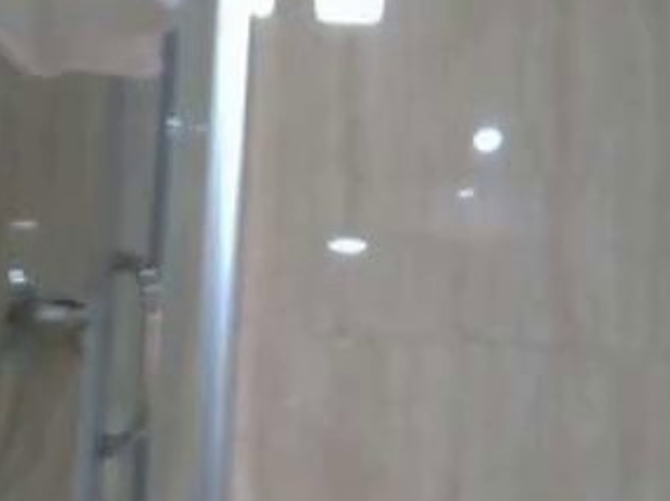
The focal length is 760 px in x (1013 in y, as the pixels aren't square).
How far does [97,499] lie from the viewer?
73.5 centimetres

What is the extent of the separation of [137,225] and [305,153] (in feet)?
1.538

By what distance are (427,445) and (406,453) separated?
0.032 metres

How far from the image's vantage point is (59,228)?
1.208 metres

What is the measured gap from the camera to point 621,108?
122.8 cm

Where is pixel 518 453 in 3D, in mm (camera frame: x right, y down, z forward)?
(276, 226, 1123)

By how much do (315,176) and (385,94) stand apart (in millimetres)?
151

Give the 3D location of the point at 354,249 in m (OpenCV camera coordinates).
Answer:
(0.035, 0.001, 1.198)

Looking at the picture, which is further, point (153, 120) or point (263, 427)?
point (263, 427)

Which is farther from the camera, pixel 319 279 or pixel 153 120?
pixel 319 279

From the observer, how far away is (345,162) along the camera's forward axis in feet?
4.023

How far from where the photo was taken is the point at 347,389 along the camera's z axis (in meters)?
1.152

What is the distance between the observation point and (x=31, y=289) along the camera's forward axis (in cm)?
118.6

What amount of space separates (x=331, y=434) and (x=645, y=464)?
0.461 m

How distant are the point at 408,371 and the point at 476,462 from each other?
14.3 cm

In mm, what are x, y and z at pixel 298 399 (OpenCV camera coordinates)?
(-51, 169, 1146)

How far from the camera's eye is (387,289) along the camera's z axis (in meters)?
1.185

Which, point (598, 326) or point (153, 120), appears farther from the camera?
point (598, 326)

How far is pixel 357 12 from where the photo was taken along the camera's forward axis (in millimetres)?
1279

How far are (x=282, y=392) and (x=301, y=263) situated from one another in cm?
15.3

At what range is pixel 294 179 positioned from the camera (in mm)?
1221
